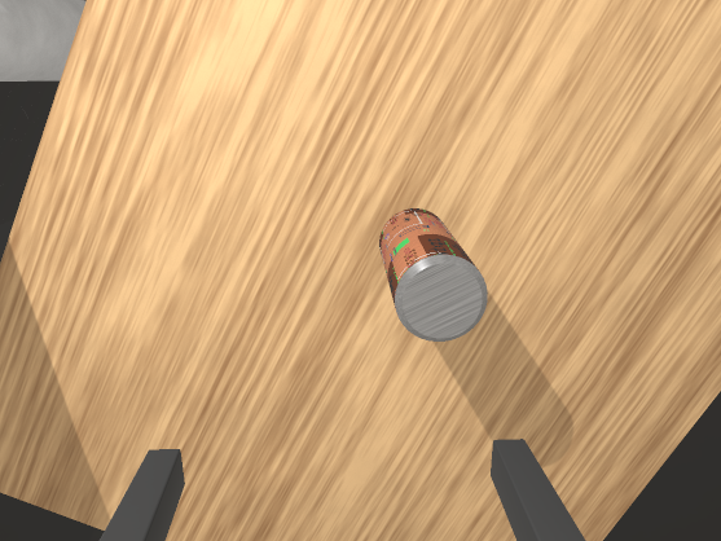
Q: Tell me how far into the scene the can near [431, 277] sits, measured from the camera. Roughly is fine.
A: The camera is 0.33 m from the can near [431, 277].
Q: Where along the depth axis is the surface at [95, 91], counting from the camera? Roughly is fine.
A: It's 0.42 m away.
Q: Give me the difference in range between the surface at [100, 507] and the surface at [297, 168], the first being farther. Roughly is fine.
A: About 0.09 m further away.
Q: The surface at [62, 344]: less than 0.7 m from camera? (yes/no)
A: Yes
Q: Estimate the distance from the camera to the surface at [202, 253]. Roughly is fine.
A: Roughly 0.46 m from the viewpoint.
